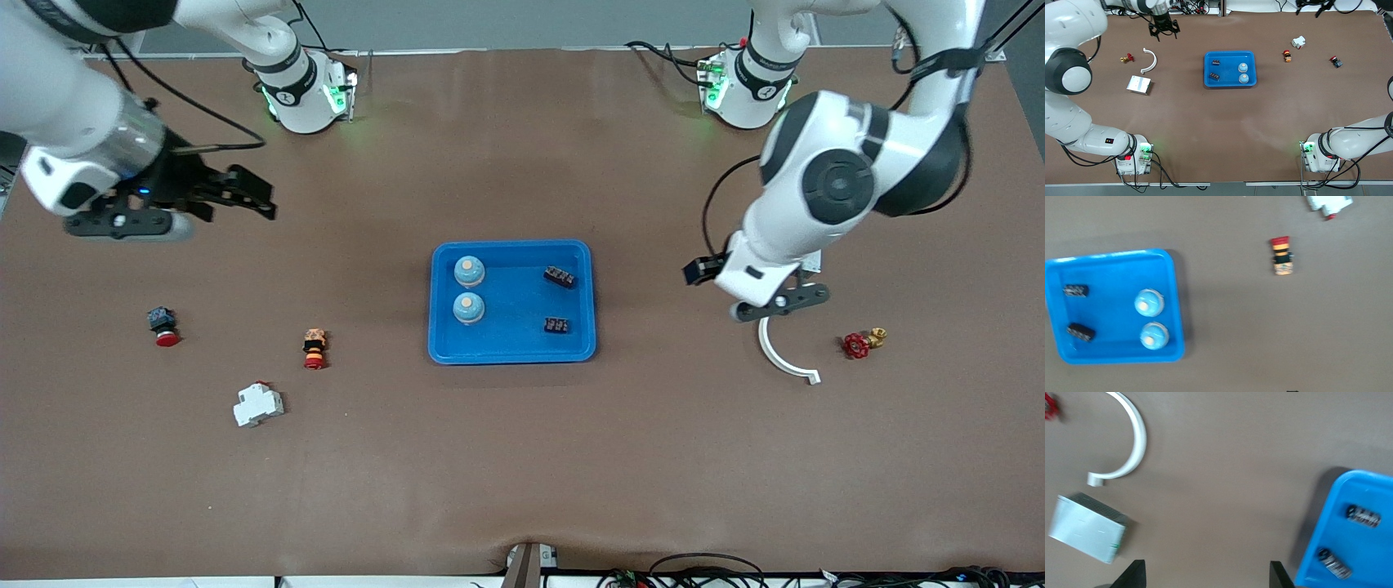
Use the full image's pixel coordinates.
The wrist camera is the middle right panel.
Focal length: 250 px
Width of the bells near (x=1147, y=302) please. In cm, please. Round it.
Maybe 6cm.
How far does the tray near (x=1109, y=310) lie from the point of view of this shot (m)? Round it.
0.62m.
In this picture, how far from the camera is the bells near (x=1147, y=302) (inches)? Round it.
Its depth is about 22in.
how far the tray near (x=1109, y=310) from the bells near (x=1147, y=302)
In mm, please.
About 130mm, straight-line.
